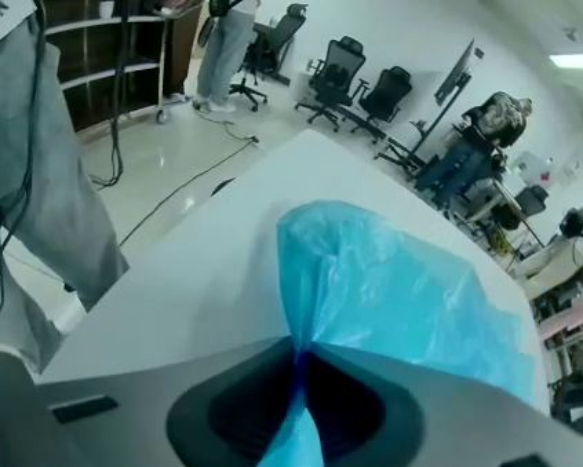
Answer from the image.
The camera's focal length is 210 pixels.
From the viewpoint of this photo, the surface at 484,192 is 2.5 m away.
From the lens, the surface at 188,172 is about 1.4 m away.
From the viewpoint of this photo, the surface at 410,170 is 2.5 m away.
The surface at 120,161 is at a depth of 1.3 m.
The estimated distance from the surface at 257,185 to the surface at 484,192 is 3.8 m.
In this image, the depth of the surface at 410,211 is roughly 0.3 m.
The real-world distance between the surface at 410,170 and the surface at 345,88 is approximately 1.3 m.
